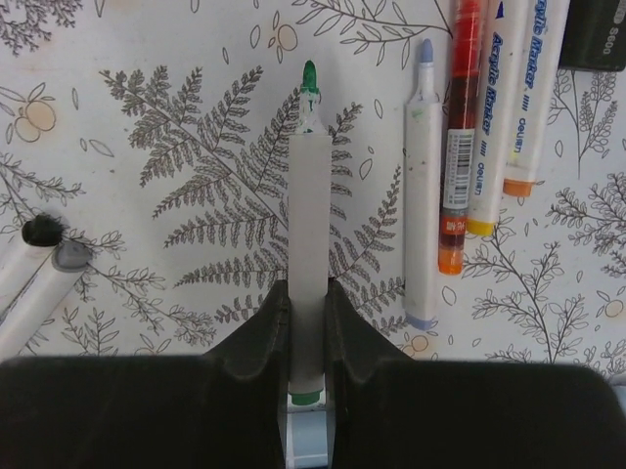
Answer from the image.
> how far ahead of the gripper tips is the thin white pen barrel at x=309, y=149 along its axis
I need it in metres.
The thin white pen barrel at x=309, y=149 is 0.012 metres ahead.
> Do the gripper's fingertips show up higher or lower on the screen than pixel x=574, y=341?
In the picture, the gripper's fingertips appear higher than pixel x=574, y=341.
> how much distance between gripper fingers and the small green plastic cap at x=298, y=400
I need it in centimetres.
4.2 centimetres, roughly.
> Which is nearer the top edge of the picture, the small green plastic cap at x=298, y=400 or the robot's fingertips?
The robot's fingertips are closer to the top edge than the small green plastic cap at x=298, y=400.
